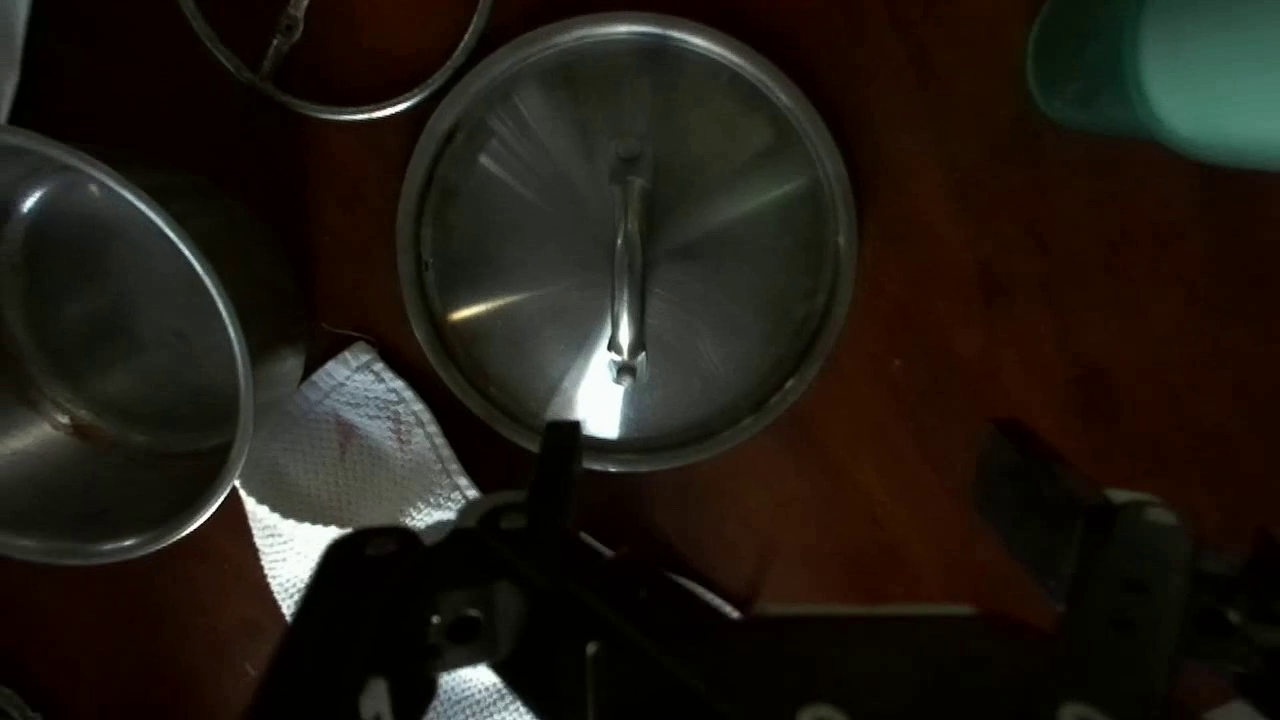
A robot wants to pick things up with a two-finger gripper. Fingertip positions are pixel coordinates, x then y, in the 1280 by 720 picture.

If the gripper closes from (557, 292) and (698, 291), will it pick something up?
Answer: Yes

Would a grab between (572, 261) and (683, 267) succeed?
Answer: Yes

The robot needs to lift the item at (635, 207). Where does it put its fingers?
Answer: [[584, 278], [672, 280]]

